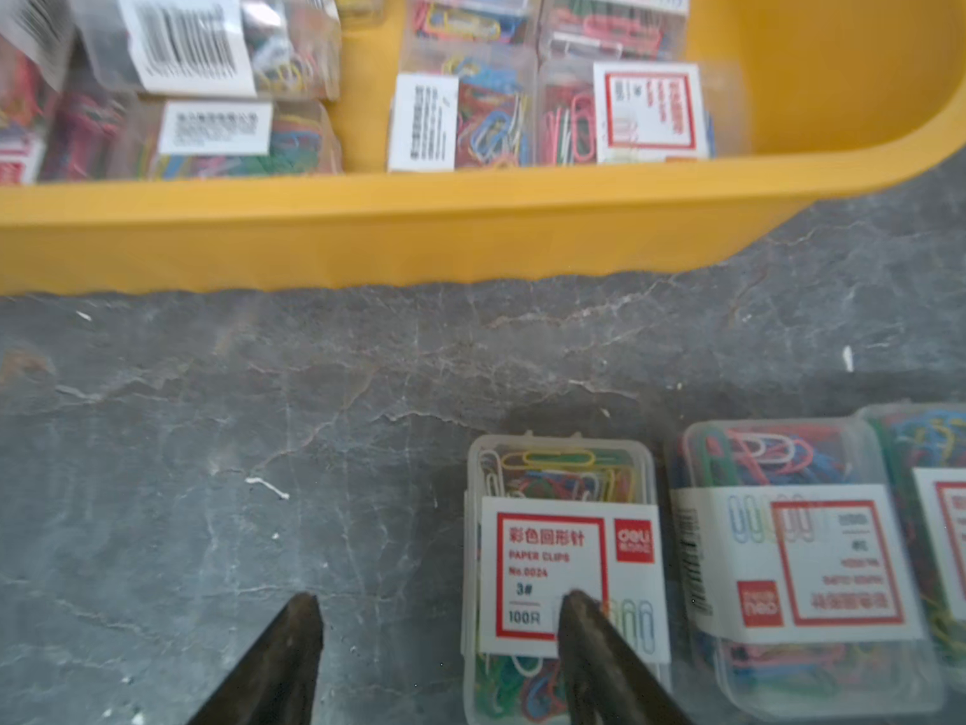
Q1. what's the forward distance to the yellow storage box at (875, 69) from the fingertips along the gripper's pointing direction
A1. That'd be 0.075 m.

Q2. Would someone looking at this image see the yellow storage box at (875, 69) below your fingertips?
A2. No.

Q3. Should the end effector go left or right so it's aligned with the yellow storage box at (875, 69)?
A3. Going by the photo, right.

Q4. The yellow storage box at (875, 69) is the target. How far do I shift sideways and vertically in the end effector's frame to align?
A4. The gripper should go 0.116 m to the right and 0.104 m up.

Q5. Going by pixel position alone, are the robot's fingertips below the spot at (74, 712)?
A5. No.

